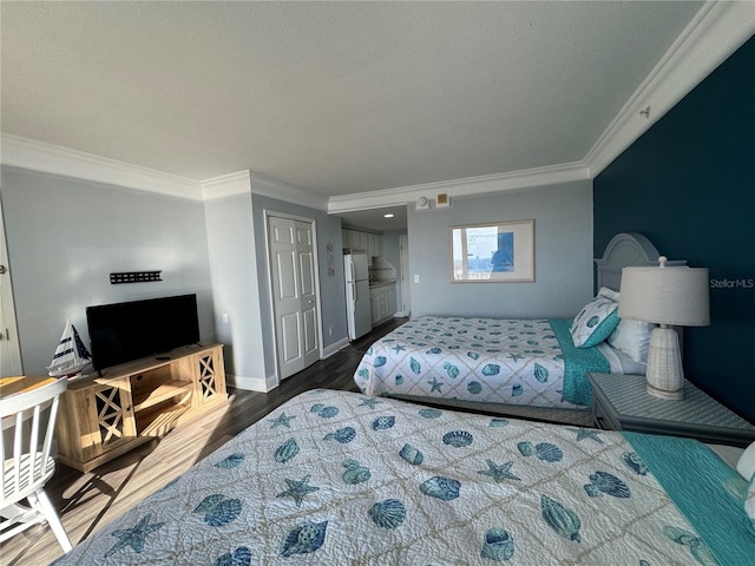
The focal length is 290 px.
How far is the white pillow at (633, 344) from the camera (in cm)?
189.7
